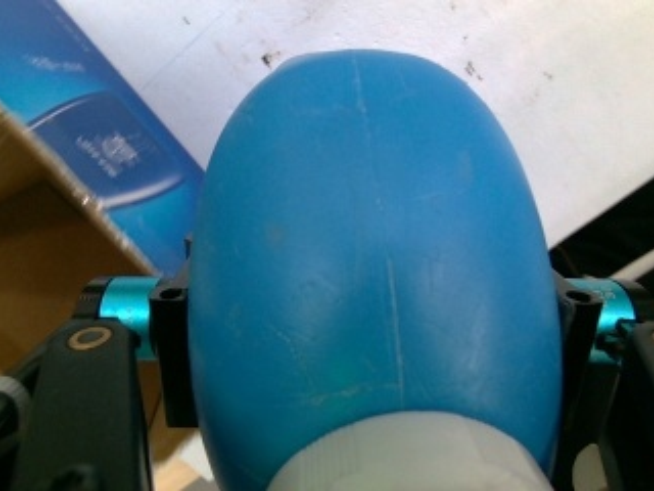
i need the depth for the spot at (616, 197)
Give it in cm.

about 36.1 cm

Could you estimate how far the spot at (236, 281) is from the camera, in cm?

about 7.0 cm

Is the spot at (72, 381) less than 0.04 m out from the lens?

no

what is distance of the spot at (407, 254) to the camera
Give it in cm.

about 6.8 cm

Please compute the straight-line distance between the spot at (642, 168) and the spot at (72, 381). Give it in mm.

about 416 mm

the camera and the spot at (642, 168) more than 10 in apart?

yes

